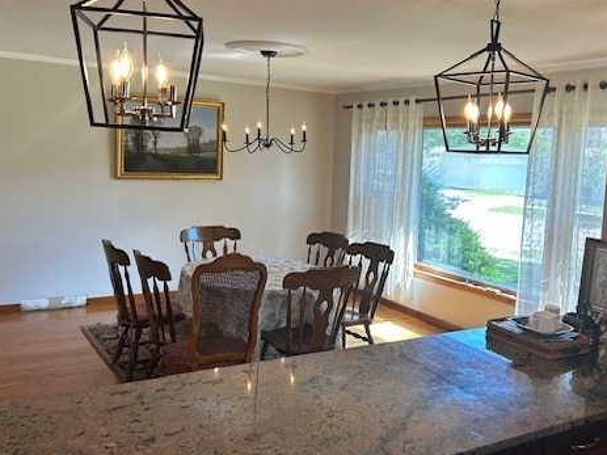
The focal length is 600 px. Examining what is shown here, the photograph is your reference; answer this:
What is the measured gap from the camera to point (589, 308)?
2390 mm

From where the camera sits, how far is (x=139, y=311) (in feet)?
14.2

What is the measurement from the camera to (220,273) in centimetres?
326

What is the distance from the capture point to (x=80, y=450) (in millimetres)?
1436

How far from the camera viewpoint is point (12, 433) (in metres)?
1.52

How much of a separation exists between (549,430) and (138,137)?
5329mm

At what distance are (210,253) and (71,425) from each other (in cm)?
390

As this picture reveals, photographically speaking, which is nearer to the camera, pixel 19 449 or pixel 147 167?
pixel 19 449

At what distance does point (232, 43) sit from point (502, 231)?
9.08 feet

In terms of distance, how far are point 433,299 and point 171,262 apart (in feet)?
8.99

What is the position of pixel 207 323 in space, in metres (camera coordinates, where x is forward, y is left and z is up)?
(3.61, 0.56, -0.56)

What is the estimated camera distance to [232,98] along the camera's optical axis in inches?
257

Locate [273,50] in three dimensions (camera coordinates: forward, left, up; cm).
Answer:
(433, 21, 127)

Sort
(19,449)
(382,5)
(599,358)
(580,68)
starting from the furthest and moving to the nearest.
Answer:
(580,68)
(382,5)
(599,358)
(19,449)

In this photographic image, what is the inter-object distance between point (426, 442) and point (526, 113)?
12.7ft

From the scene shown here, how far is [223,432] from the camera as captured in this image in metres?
1.54

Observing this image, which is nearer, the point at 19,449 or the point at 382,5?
the point at 19,449

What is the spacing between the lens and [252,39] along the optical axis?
410 cm

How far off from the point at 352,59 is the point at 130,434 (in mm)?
3788

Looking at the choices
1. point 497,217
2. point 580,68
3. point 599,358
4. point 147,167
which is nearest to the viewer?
point 599,358

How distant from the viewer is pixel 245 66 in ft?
18.1

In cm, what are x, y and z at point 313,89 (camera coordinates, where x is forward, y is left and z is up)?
(699, -13, 160)

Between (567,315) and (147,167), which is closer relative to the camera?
(567,315)
